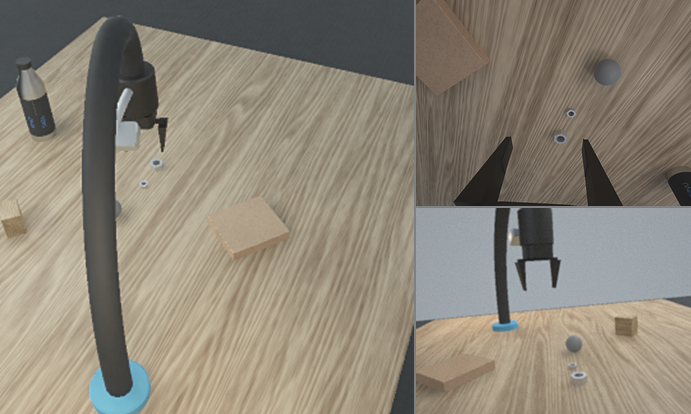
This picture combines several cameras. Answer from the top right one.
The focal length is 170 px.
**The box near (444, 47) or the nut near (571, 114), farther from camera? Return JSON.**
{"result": "nut"}

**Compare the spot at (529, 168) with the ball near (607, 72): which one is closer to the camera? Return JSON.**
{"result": "ball near (607, 72)"}

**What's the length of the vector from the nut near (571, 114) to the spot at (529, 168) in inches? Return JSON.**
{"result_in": 8}

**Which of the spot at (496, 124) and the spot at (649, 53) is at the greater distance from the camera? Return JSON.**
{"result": "spot at (496, 124)"}

